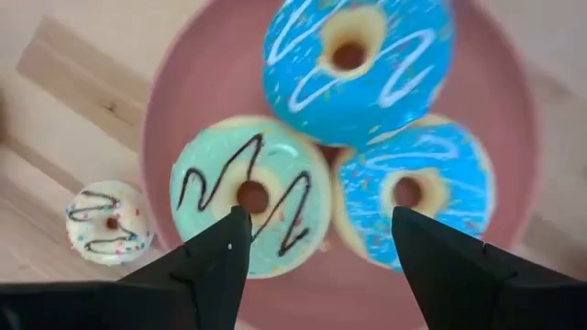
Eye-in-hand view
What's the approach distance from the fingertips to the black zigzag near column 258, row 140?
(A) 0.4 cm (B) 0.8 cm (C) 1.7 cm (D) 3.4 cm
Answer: (D)
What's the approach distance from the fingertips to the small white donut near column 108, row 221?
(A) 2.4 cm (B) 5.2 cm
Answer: (B)
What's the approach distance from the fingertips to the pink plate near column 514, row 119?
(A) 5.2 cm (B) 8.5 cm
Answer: (A)
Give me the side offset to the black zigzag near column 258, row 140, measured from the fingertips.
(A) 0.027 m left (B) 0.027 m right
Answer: (A)
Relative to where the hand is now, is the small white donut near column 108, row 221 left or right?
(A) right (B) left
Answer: (B)
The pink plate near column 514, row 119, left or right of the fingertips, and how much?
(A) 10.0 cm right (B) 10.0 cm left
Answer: (A)
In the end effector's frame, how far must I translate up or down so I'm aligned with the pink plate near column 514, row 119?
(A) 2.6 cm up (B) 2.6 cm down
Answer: (A)
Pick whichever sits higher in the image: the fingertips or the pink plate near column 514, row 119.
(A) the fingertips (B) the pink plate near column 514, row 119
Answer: (B)
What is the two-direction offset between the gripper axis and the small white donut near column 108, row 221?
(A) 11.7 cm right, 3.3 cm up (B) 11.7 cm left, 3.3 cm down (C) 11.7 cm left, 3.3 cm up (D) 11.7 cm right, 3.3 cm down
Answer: (B)
